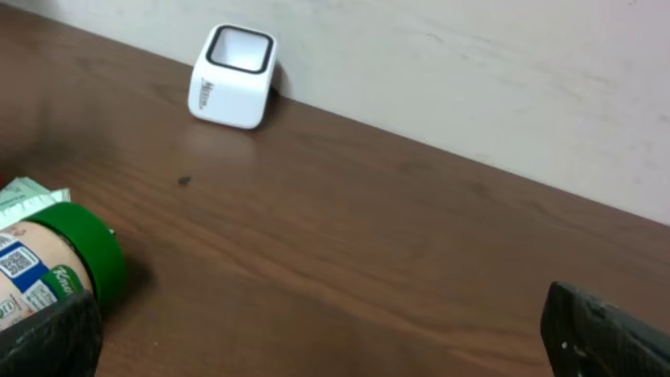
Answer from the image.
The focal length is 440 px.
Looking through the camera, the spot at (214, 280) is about 31.1cm away.
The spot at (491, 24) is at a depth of 51.7cm.
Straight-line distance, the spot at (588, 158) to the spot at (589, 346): 57.1cm.
